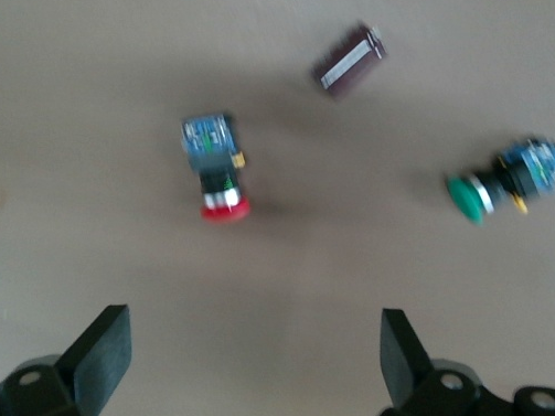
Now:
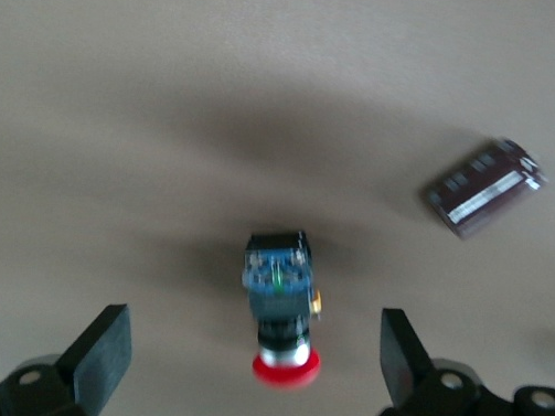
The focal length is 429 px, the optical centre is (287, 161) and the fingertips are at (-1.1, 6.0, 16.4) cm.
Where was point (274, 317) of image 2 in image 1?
[208, 171]
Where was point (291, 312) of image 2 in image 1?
[220, 165]
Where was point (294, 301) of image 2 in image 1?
[220, 156]
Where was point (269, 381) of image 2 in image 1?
[212, 218]
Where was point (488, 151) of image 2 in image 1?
[348, 34]
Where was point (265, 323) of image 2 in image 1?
[203, 178]
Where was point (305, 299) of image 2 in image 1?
[227, 154]
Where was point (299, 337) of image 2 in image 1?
[228, 183]
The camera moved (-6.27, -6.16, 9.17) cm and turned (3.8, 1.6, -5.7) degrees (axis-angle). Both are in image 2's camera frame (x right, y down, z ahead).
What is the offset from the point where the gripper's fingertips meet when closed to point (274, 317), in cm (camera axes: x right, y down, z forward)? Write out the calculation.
In image 1: (208, 171)
Lens distortion: small
Without the rotation = (208, 171) rotated by (-3.8, -1.6, 5.7) degrees = (193, 191)
Parallax in y = 191 - 317 = -126 px
Pixels from centre = 191 - 161 = 30 px
Depth = (focal length * move down - pixels from centre * move ahead) / parallax = (429 * (-6.16) - 30 * 9.17) / (-126) = (-2642.64 - 275.1) / (-126) = -2917.74 / (-126) = 23.2 cm
Right of the camera = (x - centre x) * depth / focal length = (274 - 287) * 23.2 / 429 = -0.7 cm
Down from the camera = (y - centre y) * depth / focal length = (317 - 161) * 23.2 / 429 = 8.4 cm
Offset = (right, down, depth) - fingertips = (-0.7, 8.4, 23.2) - (-1.1, 6.0, 16.4) = (0.4, 2.4, 6.8) cm
Would the fingertips close on that exact spot? no
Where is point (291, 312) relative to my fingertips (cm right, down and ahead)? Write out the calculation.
In image 1: (220, 165)
Lens distortion: small
Without the rotation = (220, 165) rotated by (-3.8, -1.6, 5.7) degrees = (206, 186)
Parallax in y = 186 - 312 = -126 px
Pixels from centre = 186 - 161 = 25 px
Depth = (focal length * move down - pixels from centre * move ahead) / parallax = (429 * (-6.16) - 25 * 9.17) / (-126) = (-2642.64 - 229.25) / (-126) = -2871.89 / (-126) = 22.8 cm
Right of the camera = (x - centre x) * depth / focal length = (291 - 287) * 22.8 / 429 = 0.2 cm
Down from the camera = (y - centre y) * depth / focal length = (312 - 161) * 22.8 / 429 = 8.0 cm
Offset = (right, down, depth) - fingertips = (0.2, 8.0, 22.8) - (-1.1, 6.0, 16.4) = (1.3, 2.0, 6.4) cm
Would the fingertips close on that exact spot? no
